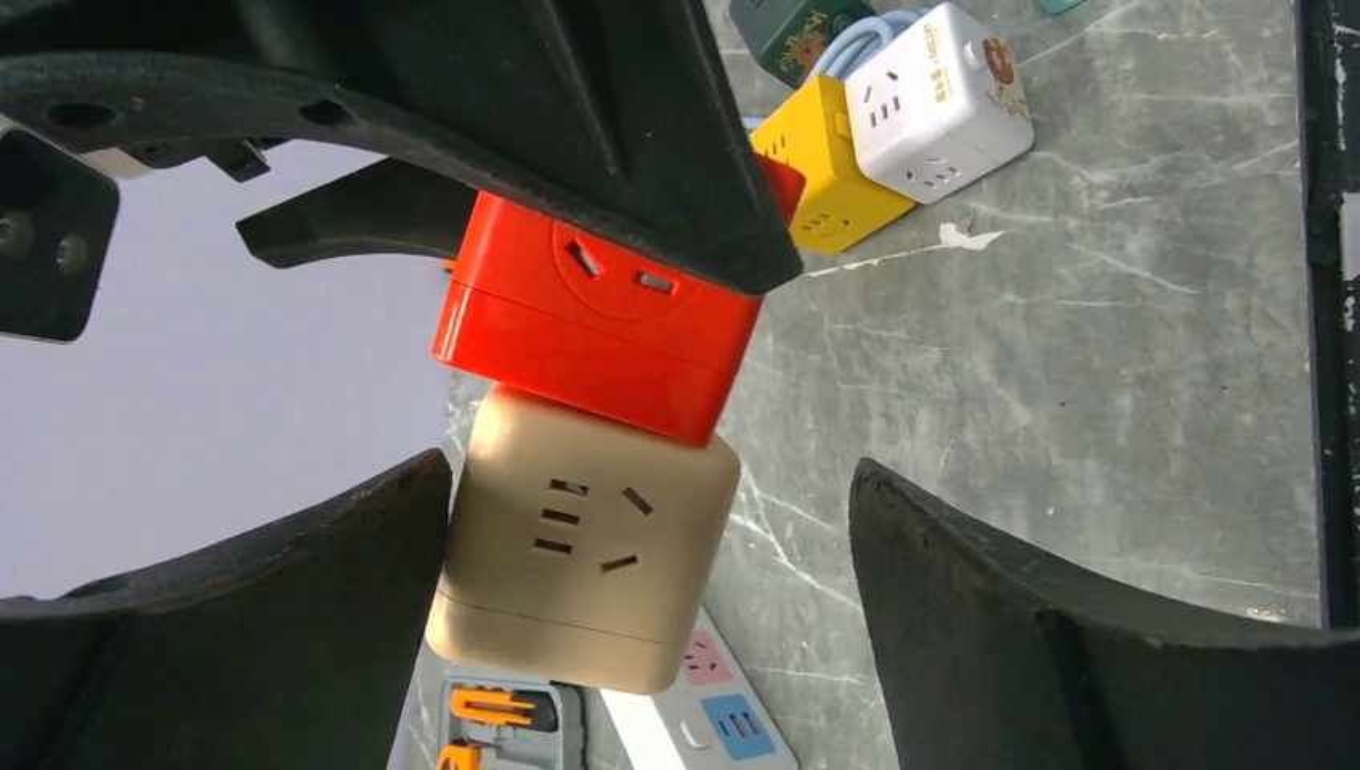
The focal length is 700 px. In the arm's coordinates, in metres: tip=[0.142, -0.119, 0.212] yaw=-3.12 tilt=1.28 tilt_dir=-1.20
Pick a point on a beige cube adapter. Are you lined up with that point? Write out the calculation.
Beige cube adapter: pixel (592, 504)
Spot straight below the gripper: (649, 470)
Offset right in the picture ~ 0.001 m
Offset up in the picture ~ -0.008 m
Picture right, in the arm's axes = (cos(yaw), sin(yaw)) = (cos(-3.12), sin(-3.12)) = (-1.000, -0.022)
Picture up, in the arm's axes = (-sin(yaw), cos(yaw)) = (0.022, -1.000)
Move = offset right * picture right + offset up * picture up = 0.001 * (-1.000, -0.022) + (-0.008) * (0.022, -1.000) = (-0.001, 0.008) m
Goal = tip + move = (0.142, -0.119) + (-0.001, 0.008) = (0.141, -0.111) m
Length of the move = sqrt((-0.001)**2 + 0.008**2) = 0.008 m
Lined up (within 0.02 m)? 0.008 < 0.02, so yes
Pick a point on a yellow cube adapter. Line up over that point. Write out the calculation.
Yellow cube adapter: pixel (847, 207)
Spot straight below the gripper: (649, 470)
Offset right in the picture ~ -0.063 m, after correcting for the viewing angle (in raw pixels, the point is right of the landing spot)
Offset up in the picture ~ 0.147 m
Picture right, in the arm's axes = (cos(yaw), sin(yaw)) = (cos(-3.12), sin(-3.12)) = (-1.000, -0.022)
Picture up, in the arm's axes = (-sin(yaw), cos(yaw)) = (0.022, -1.000)
Move = offset right * picture right + offset up * picture up = -0.063 * (-1.000, -0.022) + 0.147 * (0.022, -1.000) = (0.066, -0.146) m
Goal = tip + move = (0.142, -0.119) + (0.066, -0.146) = (0.208, -0.265) m
Length of the move = sqrt(0.066**2 + (-0.146)**2) = 0.160 m
Lined up to begin with (within 0.02 m)? 0.160 >= 0.02, so no
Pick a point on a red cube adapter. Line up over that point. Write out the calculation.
Red cube adapter: pixel (582, 324)
Spot straight below the gripper: (649, 470)
Offset right in the picture ~ 0.010 m, after correcting for the viewing angle (in raw pixels, the point is left of the landing spot)
Offset up in the picture ~ 0.025 m
Picture right, in the arm's axes = (cos(yaw), sin(yaw)) = (cos(-3.12), sin(-3.12)) = (-1.000, -0.022)
Picture up, in the arm's axes = (-sin(yaw), cos(yaw)) = (0.022, -1.000)
Move = offset right * picture right + offset up * picture up = 0.010 * (-1.000, -0.022) + 0.025 * (0.022, -1.000) = (-0.009, -0.025) m
Goal = tip + move = (0.142, -0.119) + (-0.009, -0.025) = (0.133, -0.144) m
Length of the move = sqrt((-0.009)**2 + (-0.025)**2) = 0.027 m
Lined up to begin with (within 0.02 m)? 0.027 >= 0.02, so no
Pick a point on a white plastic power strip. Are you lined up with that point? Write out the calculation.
White plastic power strip: pixel (701, 725)
Spot straight below the gripper: (649, 470)
Offset right in the picture ~ -0.148 m, after correcting for the viewing angle (in raw pixels, the point is right of the landing spot)
Offset up in the picture ~ -0.099 m
Picture right, in the arm's axes = (cos(yaw), sin(yaw)) = (cos(-3.12), sin(-3.12)) = (-1.000, -0.022)
Picture up, in the arm's axes = (-sin(yaw), cos(yaw)) = (0.022, -1.000)
Move = offset right * picture right + offset up * picture up = -0.148 * (-1.000, -0.022) + (-0.099) * (0.022, -1.000) = (0.146, 0.102) m
Goal = tip + move = (0.142, -0.119) + (0.146, 0.102) = (0.288, -0.017) m
Length of the move = sqrt(0.146**2 + 0.102**2) = 0.178 m
Lined up (within 0.02 m)? 0.178 >= 0.02, so no
